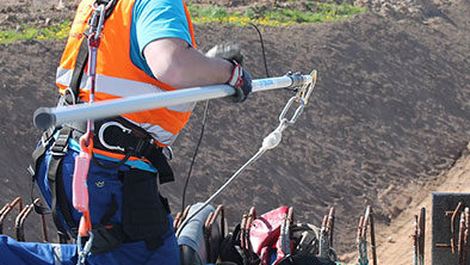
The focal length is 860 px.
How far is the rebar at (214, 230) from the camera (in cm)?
514.5
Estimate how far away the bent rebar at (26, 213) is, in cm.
558.6
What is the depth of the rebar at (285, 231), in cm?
494.9
